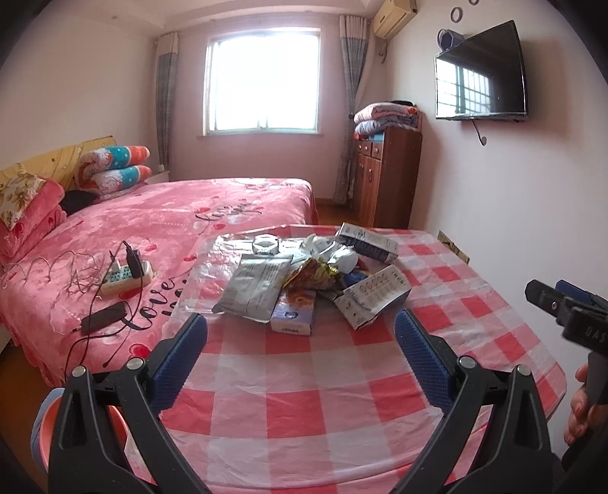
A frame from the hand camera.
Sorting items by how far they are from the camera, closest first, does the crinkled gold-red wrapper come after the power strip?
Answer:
no
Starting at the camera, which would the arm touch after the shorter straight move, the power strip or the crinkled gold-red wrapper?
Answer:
the crinkled gold-red wrapper
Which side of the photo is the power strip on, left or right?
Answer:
left
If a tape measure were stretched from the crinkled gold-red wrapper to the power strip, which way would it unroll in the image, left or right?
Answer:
left
